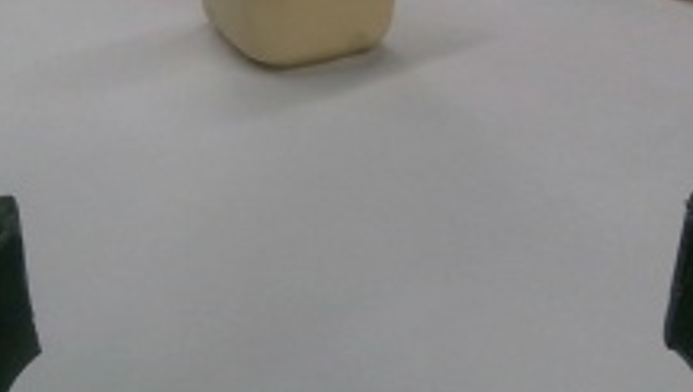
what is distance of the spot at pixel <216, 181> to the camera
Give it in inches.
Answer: 10.2 inches
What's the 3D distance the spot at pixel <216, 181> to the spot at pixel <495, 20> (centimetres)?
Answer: 21.7 centimetres
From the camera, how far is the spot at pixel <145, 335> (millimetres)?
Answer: 196 millimetres
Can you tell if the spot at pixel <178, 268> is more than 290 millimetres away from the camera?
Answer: no
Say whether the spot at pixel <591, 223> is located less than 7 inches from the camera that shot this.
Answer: no
